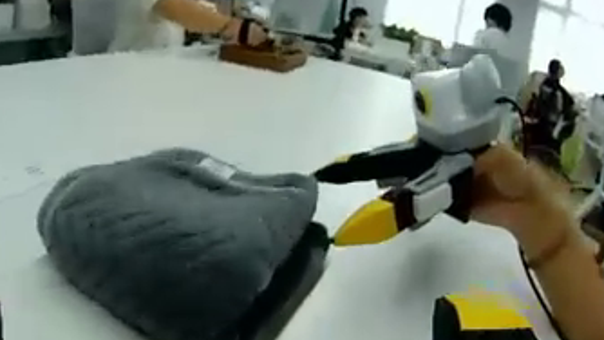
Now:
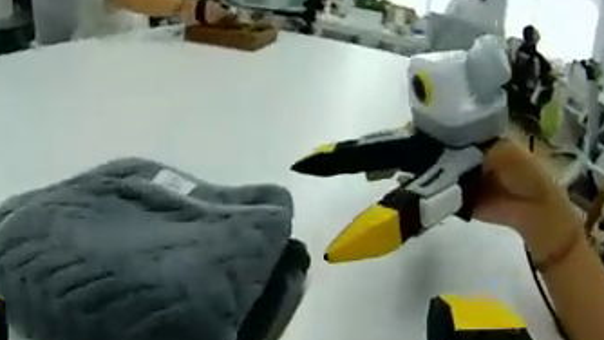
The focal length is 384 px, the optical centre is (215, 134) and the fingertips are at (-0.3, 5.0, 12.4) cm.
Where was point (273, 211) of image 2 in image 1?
[299, 192]
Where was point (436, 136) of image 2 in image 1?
[435, 145]
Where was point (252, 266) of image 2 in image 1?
[282, 233]
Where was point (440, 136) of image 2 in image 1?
[438, 144]
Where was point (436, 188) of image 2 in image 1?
[429, 186]
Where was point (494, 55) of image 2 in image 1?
[486, 71]
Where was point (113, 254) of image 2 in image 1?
[169, 212]
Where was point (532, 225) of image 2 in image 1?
[523, 224]
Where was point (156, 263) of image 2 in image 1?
[205, 221]
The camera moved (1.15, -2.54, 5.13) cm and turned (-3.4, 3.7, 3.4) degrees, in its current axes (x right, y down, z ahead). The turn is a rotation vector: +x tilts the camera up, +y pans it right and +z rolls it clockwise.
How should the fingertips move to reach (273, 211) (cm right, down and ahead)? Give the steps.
In image 1: (299, 192)
Lens distortion: small
With the camera's turn undone = (299, 192) rotated by (3.4, -3.7, -3.4) degrees = (275, 164)
Shift in y = 164 − 211 = -47 px
Pixels from centre = 164 − 134 = 30 px
Depth = (focal length × move down − pixels from centre × move ahead) ÷ shift = (384 × (-2.54) − 30 × 5.13) ÷ (-47) = (-975.36 − 153.9) ÷ (-47) = -1129.26 ÷ (-47) = 24.0 cm
Right of the camera = (x − centre x) × depth ÷ focal length = (273 − 215) × 24.0 ÷ 384 = 3.6 cm
Down from the camera = (y − centre y) × depth ÷ focal length = (211 − 134) × 24.0 ÷ 384 = 4.8 cm
Offset = (right, down, depth) − fingertips = (3.6, 4.8, 24.0) − (-0.3, 5.0, 12.4) = (3.9, -0.2, 11.6) cm
Between the fingers? no
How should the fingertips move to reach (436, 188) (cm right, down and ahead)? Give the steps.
In image 1: (429, 186)
Lens distortion: too large to triangulate
Estimated depth ≈ 20.8 cm
Right of the camera ≈ 13.7 cm
Down from the camera ≈ 3.3 cm
Offset = (right, down, depth) − fingertips = (13.7, 3.3, 20.8) − (-0.3, 5.0, 12.4) = (14.0, -1.7, 8.4) cm
Between the fingers? no
